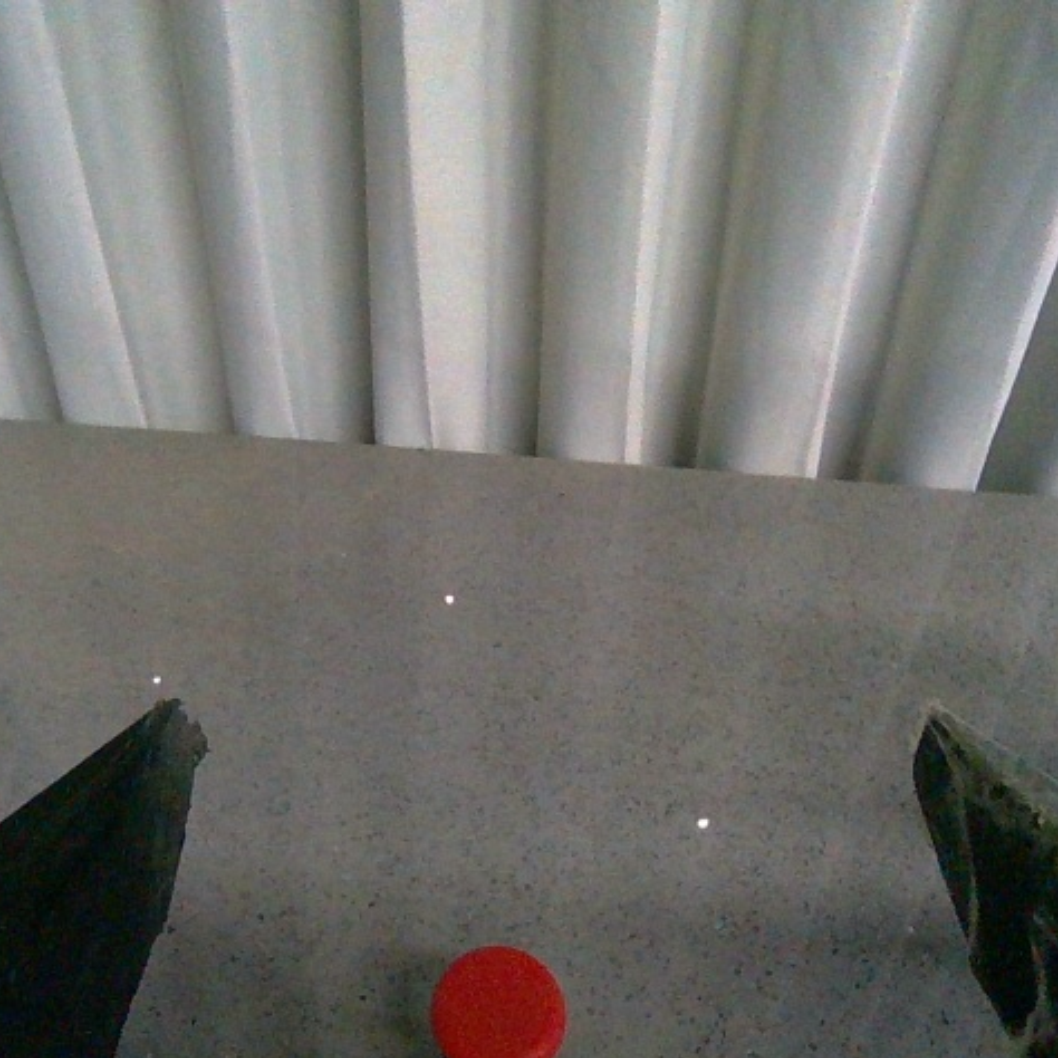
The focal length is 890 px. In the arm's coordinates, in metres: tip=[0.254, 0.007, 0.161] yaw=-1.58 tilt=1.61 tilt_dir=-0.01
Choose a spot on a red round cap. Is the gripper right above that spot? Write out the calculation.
Red round cap: at (498, 1003)
Spot straight below the gripper: below the image
Offset right in the image ≈ 0.005 m
Offset up in the image ≈ 0.079 m
Image right, in the arm's axes = (cos(yaw), sin(yaw)) = (cos(-1.58), sin(-1.58)) = (-0.009, -1.000)
Image up, in the arm's axes = (-sin(yaw), cos(yaw)) = (1.000, -0.009)
Move = offset right · image right + offset up · image up = 0.005 · (-0.009, -1.000) + 0.079 · (1.000, -0.009) = (0.079, -0.006) m
Target = tip + move = (0.254, 0.007) + (0.079, -0.006) = (0.333, 0.001) m
Distance to move = √(0.079² + (-0.006)²) = 0.079 m
Lined up (within 0.02 m)? 0.079 ≥ 0.02, so no
